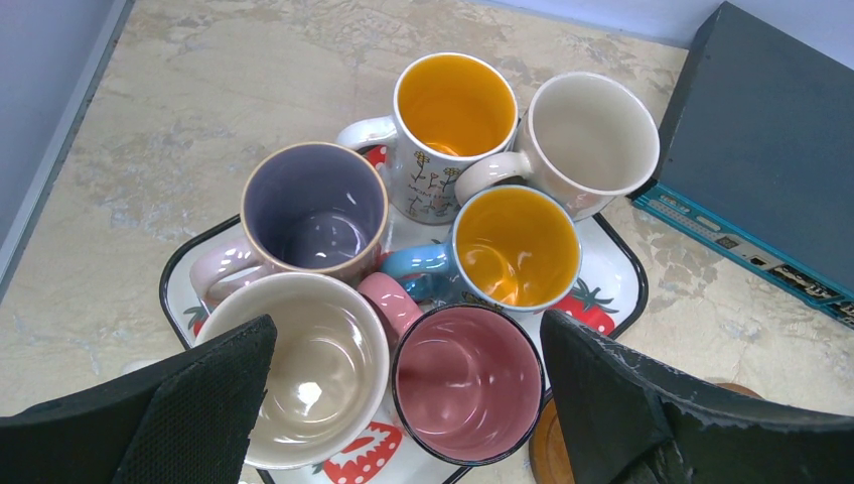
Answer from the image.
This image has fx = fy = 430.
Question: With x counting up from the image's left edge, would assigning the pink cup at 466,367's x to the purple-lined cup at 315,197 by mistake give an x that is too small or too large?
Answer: too large

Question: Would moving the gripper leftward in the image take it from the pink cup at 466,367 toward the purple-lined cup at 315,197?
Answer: yes

